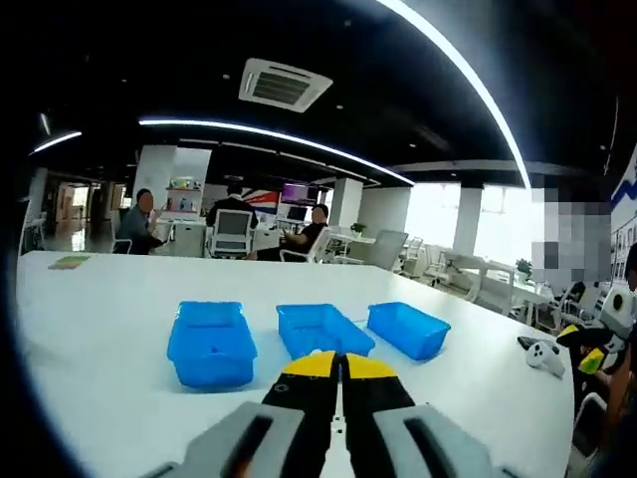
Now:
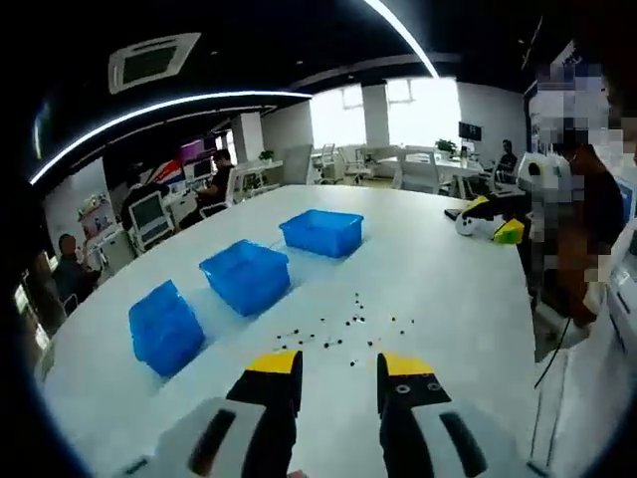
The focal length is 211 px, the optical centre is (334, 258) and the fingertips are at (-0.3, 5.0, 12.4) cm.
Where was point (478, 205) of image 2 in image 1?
[569, 333]
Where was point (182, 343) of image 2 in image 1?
[226, 370]
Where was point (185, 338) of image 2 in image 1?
[232, 369]
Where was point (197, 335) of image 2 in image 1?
[247, 373]
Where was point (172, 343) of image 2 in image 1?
[215, 364]
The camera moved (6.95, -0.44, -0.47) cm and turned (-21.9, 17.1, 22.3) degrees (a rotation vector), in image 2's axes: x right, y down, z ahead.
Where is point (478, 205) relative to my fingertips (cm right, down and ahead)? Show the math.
Same point in image 1: (569, 333)
Lens distortion: too large to triangulate
Depth by eye ≈ 24.1 cm
Right of the camera ≈ 20.2 cm
Down from the camera ≈ -7.4 cm
From the fingertips = (right, down, depth) - fingertips = (20.2, -7.4, 24.1) - (-0.3, 5.0, 12.4) = (20.5, -12.4, 11.7) cm
Between the fingers? no
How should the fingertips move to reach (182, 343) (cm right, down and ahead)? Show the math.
Same point in image 1: (226, 370)
Lens distortion: too large to triangulate
Depth by eye ≈ 23.1 cm
Right of the camera ≈ -22.4 cm
Down from the camera ≈ 12.4 cm
From the fingertips = (right, down, depth) - fingertips = (-22.4, 12.4, 23.1) - (-0.3, 5.0, 12.4) = (-22.1, 7.4, 10.7) cm
Between the fingers? no
